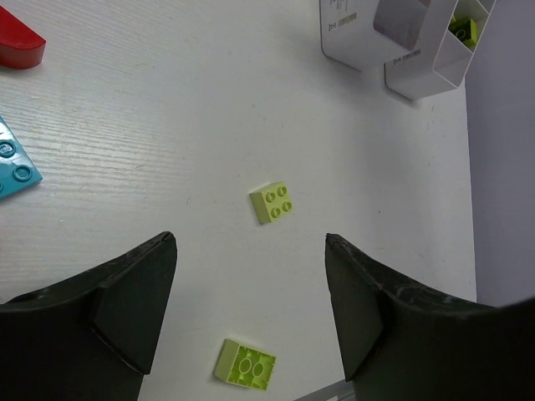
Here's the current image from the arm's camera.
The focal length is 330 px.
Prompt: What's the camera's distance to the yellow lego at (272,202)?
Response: 12.5 inches or so.

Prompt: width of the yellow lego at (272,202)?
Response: Something like 1.4 inches.

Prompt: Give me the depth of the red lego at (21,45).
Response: Close to 7.4 inches.

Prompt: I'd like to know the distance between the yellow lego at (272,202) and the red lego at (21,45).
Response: The distance is about 8.5 inches.

